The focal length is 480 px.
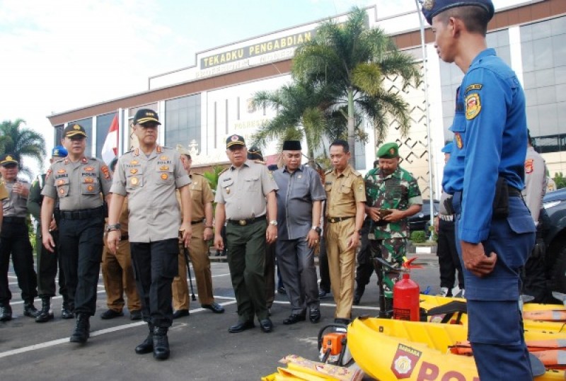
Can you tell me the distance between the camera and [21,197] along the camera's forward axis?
20.2 ft

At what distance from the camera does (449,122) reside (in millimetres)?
32062

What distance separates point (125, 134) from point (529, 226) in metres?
48.6

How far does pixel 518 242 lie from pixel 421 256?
14.0m

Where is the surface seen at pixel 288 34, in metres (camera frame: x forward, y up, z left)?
(39.00, 12.81, -0.44)

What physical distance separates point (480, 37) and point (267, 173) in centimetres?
317

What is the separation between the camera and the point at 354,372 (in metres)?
2.79

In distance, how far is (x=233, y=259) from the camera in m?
4.95

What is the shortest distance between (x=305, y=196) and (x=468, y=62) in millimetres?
3488

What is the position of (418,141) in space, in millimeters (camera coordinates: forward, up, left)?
(32812, 3348, -9359)

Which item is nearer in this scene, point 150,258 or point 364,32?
point 150,258

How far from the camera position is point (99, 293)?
25.2ft

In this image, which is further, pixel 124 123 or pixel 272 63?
pixel 124 123

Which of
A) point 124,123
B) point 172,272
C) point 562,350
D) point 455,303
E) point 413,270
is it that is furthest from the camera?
point 124,123

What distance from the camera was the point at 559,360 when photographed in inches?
103

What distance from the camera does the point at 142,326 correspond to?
17.1 feet

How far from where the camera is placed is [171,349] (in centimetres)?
425

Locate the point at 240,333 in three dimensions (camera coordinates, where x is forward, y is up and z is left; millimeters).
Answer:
(4742, -1430, 427)

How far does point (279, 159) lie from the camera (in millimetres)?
8086

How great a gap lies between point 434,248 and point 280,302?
12.1m

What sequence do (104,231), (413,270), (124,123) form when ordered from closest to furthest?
(104,231)
(413,270)
(124,123)

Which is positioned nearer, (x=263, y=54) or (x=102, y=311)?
(x=102, y=311)

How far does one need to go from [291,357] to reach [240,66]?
40913 millimetres
